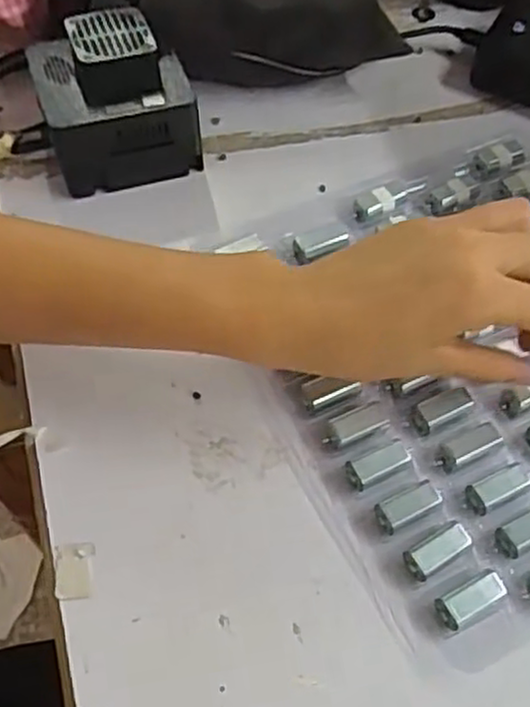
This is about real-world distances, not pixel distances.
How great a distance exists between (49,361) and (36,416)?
0.030 m

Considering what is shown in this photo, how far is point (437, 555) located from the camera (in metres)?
0.288

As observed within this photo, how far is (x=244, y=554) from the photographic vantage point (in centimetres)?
30.2

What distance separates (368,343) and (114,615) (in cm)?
15.4

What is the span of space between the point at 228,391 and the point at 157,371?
0.038m

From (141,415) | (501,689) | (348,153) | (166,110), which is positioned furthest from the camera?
(348,153)

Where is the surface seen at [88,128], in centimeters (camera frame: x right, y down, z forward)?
(-8.9, -11.1, 40.1)

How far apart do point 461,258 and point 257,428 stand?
120mm

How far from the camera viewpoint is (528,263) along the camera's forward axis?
0.971ft

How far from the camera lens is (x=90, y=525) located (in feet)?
1.020

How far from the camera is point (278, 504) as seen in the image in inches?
12.44

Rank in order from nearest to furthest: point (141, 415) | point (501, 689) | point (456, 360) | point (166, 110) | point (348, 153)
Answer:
point (501, 689) < point (456, 360) < point (141, 415) < point (166, 110) < point (348, 153)

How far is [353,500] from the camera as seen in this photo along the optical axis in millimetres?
317

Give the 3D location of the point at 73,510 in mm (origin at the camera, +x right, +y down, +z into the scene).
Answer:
(-84, 70, 316)

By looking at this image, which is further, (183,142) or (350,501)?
(183,142)

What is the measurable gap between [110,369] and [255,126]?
0.194 meters

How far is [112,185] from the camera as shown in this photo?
429mm

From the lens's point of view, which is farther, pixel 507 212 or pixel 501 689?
pixel 507 212

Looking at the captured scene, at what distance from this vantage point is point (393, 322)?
0.950ft

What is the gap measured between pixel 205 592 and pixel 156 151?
24.6 cm

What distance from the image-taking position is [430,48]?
50.8 centimetres

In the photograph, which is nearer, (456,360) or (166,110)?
(456,360)

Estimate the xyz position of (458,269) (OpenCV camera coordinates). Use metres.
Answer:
(0.076, -0.032, 0.284)
